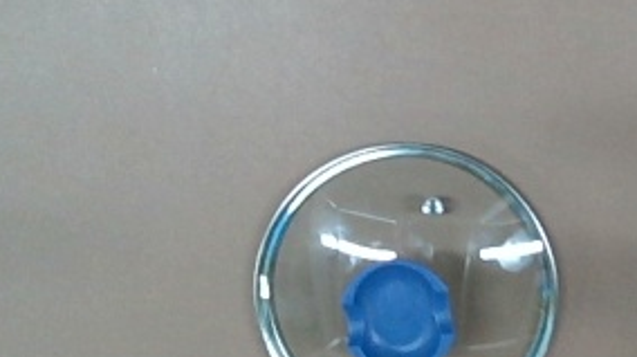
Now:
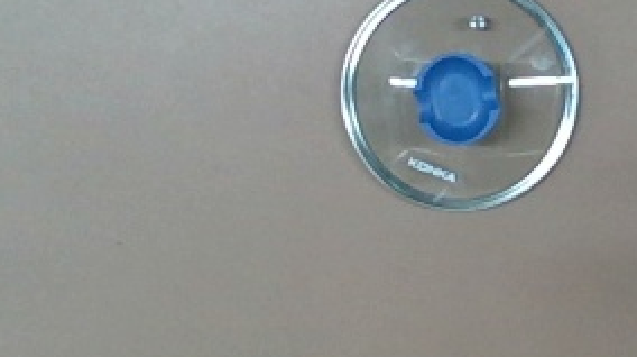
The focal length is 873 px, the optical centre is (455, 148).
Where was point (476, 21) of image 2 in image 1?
[431, 205]
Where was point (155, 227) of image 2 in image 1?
out of view
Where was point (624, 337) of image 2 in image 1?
out of view
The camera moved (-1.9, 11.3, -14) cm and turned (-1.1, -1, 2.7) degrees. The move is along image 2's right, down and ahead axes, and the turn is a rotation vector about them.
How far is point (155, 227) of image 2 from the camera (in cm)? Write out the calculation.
Match in image 1: out of view, so can't triangulate
Depth ≈ 66.0 cm
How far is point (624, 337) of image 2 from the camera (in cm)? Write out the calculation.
Match in image 1: out of view, so can't triangulate
Depth ≈ 65.8 cm
